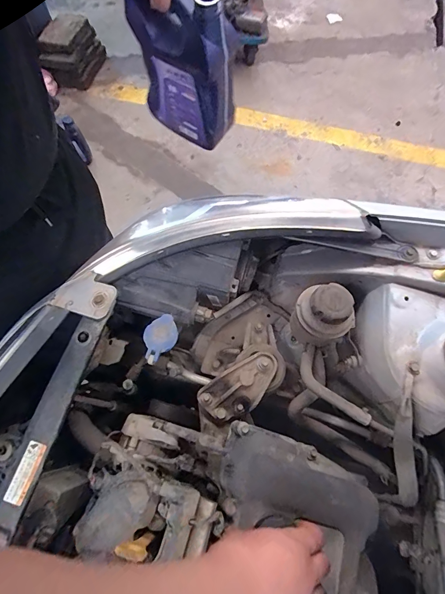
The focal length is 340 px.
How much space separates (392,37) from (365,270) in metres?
2.286

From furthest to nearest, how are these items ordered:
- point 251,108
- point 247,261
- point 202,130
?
1. point 251,108
2. point 202,130
3. point 247,261

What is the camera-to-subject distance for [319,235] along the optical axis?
1.723 feet

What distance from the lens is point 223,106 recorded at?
2.219 ft

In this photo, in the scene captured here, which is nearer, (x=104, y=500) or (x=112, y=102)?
(x=104, y=500)

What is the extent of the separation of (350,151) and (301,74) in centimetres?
52.5

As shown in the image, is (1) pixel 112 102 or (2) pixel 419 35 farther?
(2) pixel 419 35

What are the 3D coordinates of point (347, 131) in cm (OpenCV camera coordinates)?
(64.5, -85.6, 172.9)

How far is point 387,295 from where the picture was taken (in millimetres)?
510

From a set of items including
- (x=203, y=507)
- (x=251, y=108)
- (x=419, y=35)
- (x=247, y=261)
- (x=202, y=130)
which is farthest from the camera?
(x=419, y=35)

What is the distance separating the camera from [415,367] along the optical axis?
0.462 meters

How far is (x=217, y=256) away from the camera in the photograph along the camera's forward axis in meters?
0.562

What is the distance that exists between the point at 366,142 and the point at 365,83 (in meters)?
0.534

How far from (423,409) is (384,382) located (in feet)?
0.182

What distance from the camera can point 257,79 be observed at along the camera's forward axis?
1.790 m

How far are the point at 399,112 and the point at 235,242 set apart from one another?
6.103 ft

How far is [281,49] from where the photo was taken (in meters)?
1.924

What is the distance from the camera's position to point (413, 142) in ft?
5.795

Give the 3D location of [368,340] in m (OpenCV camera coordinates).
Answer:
(0.222, 0.065, 0.518)

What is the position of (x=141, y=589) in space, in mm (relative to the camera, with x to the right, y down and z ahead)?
(-58, 208, 244)

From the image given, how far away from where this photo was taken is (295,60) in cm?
185.3

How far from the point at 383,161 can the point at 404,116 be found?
1.364 ft
